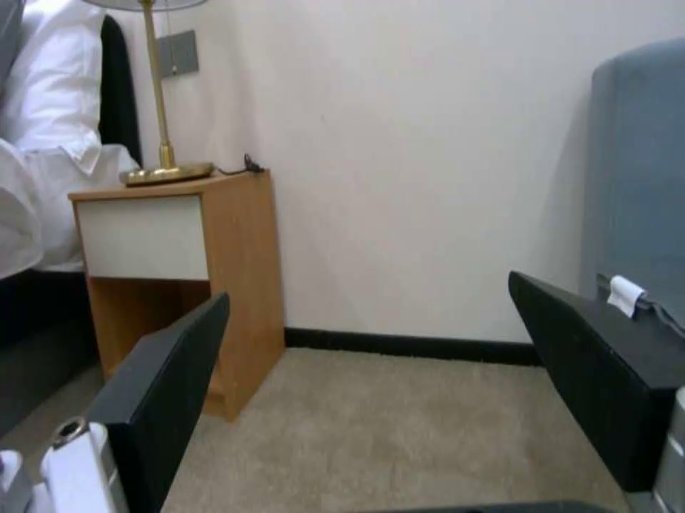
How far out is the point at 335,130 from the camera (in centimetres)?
98.3

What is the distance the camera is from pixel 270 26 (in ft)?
3.220

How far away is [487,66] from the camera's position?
0.847 meters

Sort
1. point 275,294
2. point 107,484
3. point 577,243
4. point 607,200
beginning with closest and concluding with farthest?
point 107,484
point 607,200
point 577,243
point 275,294

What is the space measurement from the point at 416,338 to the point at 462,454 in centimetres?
33.3

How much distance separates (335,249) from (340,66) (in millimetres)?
383

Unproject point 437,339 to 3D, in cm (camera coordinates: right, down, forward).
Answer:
(27.1, 18.7, 100.4)

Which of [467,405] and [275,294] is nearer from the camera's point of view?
[467,405]

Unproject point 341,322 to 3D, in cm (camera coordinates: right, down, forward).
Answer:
(-0.1, 16.2, 108.5)

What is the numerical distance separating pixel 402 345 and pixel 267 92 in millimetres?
677

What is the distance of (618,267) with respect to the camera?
0.571 metres

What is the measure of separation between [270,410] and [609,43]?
1005 mm

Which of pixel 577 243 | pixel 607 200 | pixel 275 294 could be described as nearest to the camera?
pixel 607 200

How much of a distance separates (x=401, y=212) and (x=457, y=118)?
22.9 cm

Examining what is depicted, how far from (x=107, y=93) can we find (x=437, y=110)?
3.270ft

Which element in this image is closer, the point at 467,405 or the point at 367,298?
the point at 467,405

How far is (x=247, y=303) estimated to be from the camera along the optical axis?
3.020 ft

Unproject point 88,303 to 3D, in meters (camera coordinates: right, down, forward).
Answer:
(-0.720, 0.111, 0.998)

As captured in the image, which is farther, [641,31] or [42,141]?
[42,141]

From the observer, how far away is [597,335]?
8.9 cm

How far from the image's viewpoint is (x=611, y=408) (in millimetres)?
84

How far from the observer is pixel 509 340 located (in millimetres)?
953

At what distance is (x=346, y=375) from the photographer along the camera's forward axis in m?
0.978
